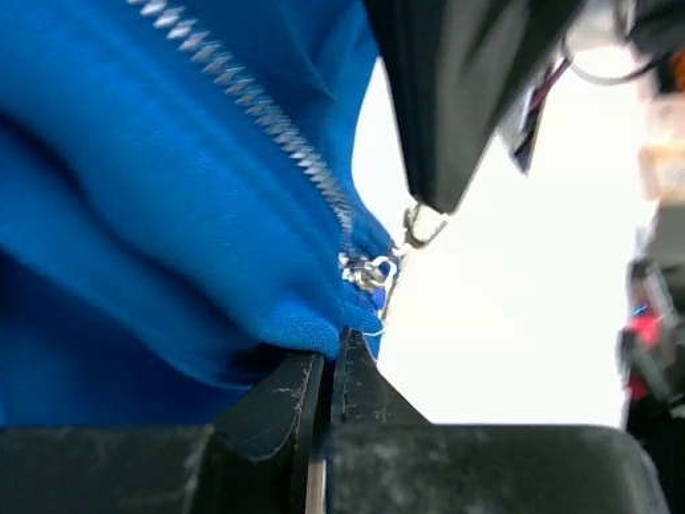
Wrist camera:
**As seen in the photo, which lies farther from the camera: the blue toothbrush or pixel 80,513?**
I can't answer that: there isn't a blue toothbrush in the photo.

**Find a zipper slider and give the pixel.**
365,272

